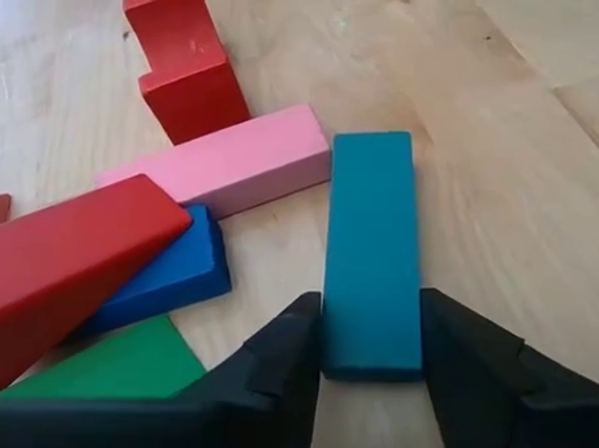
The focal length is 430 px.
Quick check: the teal bar at (x=371, y=301) wider than 1 cm?
=> Yes
Out of the pink bar at (x=259, y=160) and the teal bar at (x=371, y=301), which is closer in? Answer in a sentence.
=> In this photo, of the pink bar at (x=259, y=160) and the teal bar at (x=371, y=301), the one closer to the camera is the teal bar.
Work out how far the teal bar at (x=371, y=301) is from the pink bar at (x=259, y=160). Answer in a sentence.
=> From the teal bar at (x=371, y=301) to the pink bar at (x=259, y=160) it is 6 cm.
